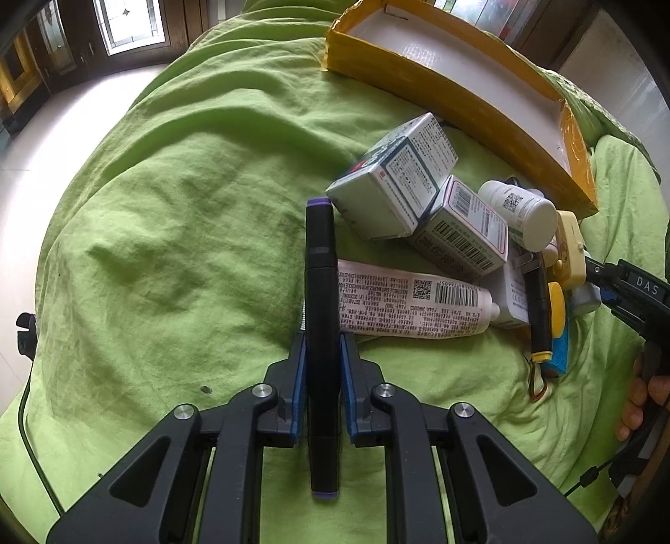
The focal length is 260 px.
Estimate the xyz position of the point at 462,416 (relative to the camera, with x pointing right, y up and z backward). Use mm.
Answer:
(42, -43, -61)

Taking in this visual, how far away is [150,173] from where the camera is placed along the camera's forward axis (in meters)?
0.11

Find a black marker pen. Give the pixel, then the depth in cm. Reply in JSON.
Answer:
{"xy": [321, 318], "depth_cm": 10.5}

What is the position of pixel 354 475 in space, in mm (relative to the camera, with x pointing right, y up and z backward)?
(15, -93, -92)

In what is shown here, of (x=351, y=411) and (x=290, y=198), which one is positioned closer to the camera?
(x=351, y=411)

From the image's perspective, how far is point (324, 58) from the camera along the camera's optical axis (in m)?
0.16

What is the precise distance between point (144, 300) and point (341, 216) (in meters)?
0.10

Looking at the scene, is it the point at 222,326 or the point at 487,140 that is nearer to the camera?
the point at 222,326

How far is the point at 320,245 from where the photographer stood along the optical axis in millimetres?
111

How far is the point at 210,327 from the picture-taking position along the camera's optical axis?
0.10 metres

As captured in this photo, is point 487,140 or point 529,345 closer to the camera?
point 529,345

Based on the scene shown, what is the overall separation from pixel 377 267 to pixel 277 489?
4.56 inches

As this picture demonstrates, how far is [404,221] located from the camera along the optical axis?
106mm

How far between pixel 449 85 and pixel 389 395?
0.21m

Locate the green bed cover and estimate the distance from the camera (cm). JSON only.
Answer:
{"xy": [167, 217], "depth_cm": 10.2}

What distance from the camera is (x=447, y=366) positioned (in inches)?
4.56

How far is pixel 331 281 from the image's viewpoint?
108mm

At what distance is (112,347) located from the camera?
0.242ft

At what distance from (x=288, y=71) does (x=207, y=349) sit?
0.655 ft
